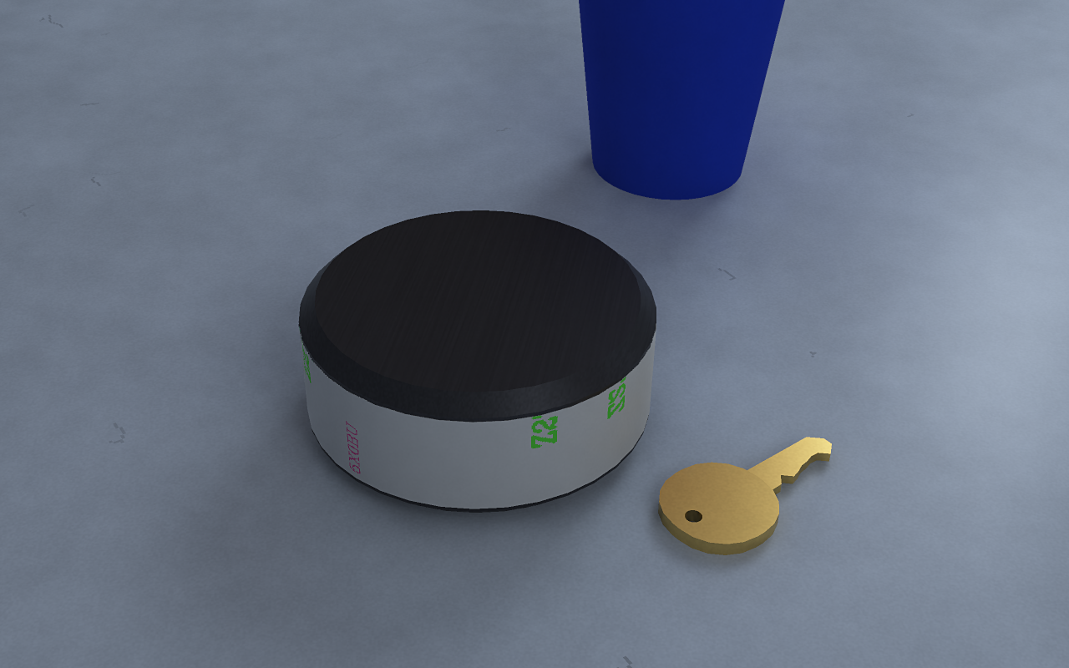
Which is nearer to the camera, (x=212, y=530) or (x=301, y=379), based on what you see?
(x=212, y=530)

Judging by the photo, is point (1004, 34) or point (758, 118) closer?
point (758, 118)

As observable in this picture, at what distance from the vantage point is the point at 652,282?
0.39 m

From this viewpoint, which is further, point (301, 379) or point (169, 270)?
point (169, 270)

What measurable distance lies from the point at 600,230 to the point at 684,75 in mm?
53

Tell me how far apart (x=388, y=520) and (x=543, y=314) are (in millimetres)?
59

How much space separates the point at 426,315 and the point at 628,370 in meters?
0.05

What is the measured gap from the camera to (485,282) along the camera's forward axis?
32.3 cm

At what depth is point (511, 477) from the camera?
0.30 meters

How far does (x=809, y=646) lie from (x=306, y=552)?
4.33 inches

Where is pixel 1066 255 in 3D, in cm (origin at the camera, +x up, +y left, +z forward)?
(2.4, -15.9, 40.4)

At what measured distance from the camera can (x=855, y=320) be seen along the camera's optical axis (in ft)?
1.23

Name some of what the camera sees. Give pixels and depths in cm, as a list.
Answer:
- key (733, 499): 30.9 cm

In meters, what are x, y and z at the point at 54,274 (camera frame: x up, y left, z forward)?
(0.017, 0.138, 0.387)

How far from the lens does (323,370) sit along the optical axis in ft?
0.99

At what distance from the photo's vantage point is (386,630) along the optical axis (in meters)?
0.28

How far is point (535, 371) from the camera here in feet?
0.97

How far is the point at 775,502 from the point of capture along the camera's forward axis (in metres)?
0.31
